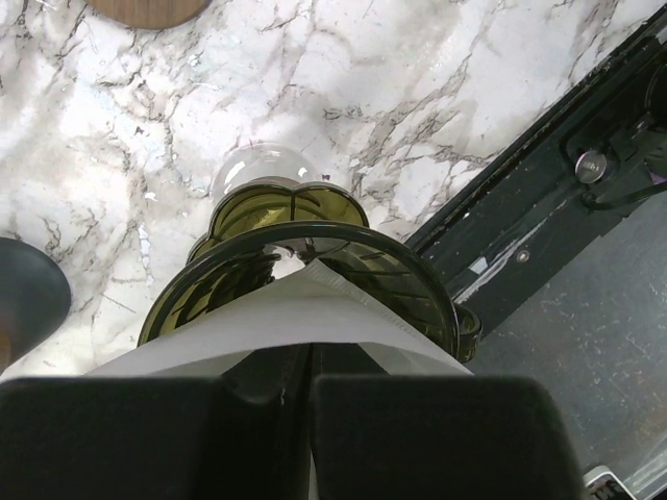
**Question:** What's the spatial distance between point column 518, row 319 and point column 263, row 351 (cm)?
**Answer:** 38.7 cm

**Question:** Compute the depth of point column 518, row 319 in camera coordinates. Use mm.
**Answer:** 419 mm

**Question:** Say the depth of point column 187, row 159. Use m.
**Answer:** 0.300 m

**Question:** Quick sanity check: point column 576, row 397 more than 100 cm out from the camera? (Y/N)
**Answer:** N

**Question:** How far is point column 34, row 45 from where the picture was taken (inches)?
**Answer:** 10.1 in

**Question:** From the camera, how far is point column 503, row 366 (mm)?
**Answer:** 442 mm

